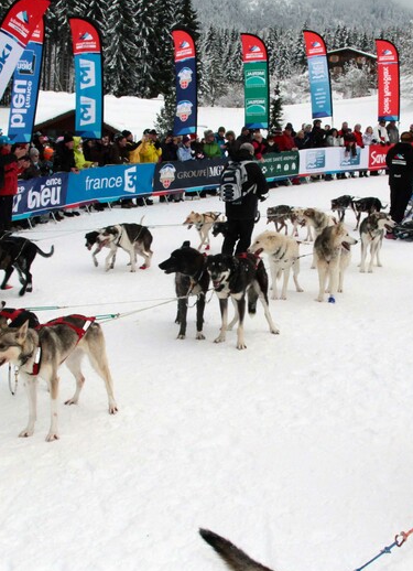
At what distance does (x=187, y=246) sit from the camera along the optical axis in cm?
609

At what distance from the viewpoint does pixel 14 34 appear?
9.72 metres

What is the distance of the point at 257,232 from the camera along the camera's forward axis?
37.6 feet

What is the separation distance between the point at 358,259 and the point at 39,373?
701 cm

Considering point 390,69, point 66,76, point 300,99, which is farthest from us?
point 300,99

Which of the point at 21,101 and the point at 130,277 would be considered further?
the point at 21,101

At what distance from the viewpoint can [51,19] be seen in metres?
44.5

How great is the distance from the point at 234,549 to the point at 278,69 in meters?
80.3

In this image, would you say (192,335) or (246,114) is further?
(246,114)

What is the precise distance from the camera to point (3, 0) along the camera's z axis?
3980 cm

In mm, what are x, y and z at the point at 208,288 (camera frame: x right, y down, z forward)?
(23, 28, 6034)

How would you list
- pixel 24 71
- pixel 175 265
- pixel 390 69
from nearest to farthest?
pixel 175 265 < pixel 24 71 < pixel 390 69

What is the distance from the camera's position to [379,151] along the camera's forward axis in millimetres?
20599

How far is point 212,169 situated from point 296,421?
12558mm

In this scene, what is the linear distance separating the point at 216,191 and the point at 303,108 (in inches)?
1384

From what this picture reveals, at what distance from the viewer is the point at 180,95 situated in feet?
55.8

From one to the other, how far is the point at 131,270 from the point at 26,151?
436 cm

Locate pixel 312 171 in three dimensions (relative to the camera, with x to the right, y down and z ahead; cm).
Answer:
(336, -362, 1876)

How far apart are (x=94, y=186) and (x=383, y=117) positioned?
13116 mm

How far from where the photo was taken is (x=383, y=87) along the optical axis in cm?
2155

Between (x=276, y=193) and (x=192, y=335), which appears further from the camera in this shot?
(x=276, y=193)

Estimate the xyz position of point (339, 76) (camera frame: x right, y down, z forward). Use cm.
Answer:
(1517, -2374, 6732)

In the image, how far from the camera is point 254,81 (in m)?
18.2
